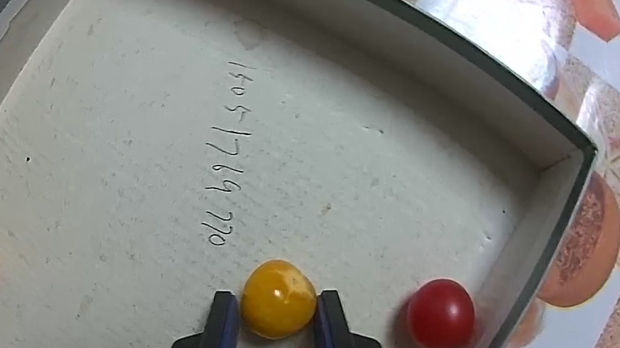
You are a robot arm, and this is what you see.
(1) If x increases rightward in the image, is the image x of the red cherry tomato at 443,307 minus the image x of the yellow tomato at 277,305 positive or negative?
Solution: positive
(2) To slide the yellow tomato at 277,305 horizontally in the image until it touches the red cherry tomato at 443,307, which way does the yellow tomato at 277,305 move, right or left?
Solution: right
